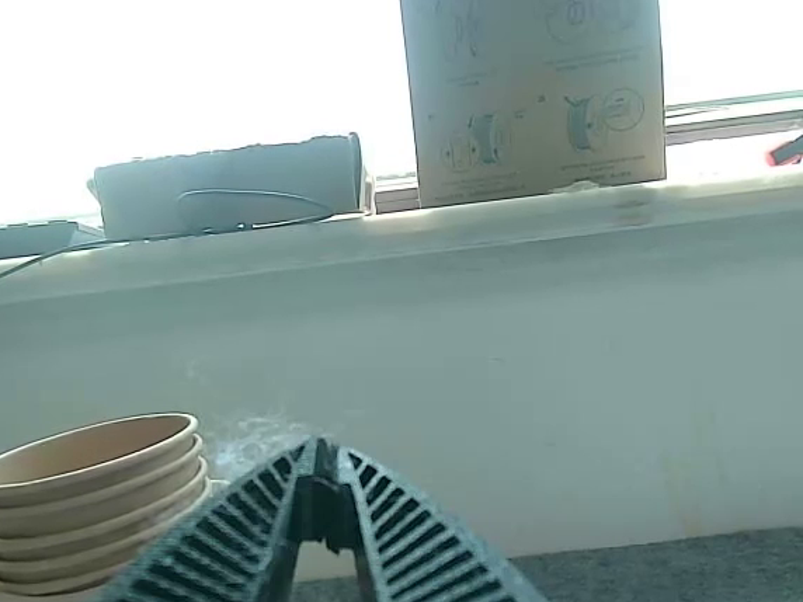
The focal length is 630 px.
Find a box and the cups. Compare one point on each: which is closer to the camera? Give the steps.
Box: at (532, 96), depth ≈ 46.9 cm
Cups: at (94, 489), depth ≈ 18.6 cm
Comparison: 18.6 < 46.9
Closer to the camera: cups
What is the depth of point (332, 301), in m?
0.470
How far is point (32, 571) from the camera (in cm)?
18.5
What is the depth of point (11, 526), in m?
0.186
